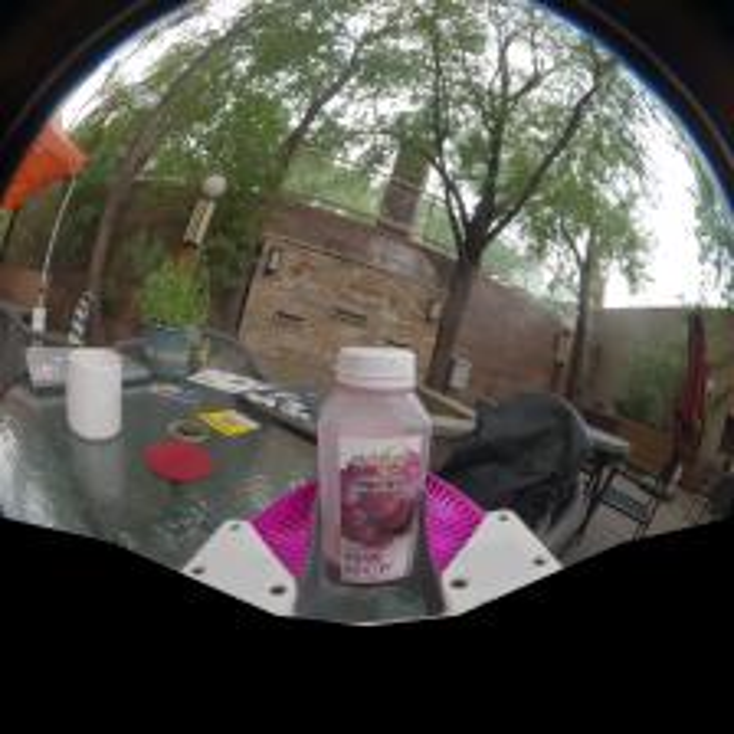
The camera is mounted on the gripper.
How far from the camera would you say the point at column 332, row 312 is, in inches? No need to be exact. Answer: Estimated at 135 inches.
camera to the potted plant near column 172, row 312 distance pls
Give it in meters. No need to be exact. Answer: I'd estimate 0.52 meters.
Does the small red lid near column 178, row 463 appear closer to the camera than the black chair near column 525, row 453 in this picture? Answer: Yep
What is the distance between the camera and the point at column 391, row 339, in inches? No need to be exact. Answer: It's about 149 inches away.
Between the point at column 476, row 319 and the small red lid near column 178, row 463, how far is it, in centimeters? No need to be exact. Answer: About 444 centimeters apart.
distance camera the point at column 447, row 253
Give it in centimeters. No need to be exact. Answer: It's 395 centimeters away.
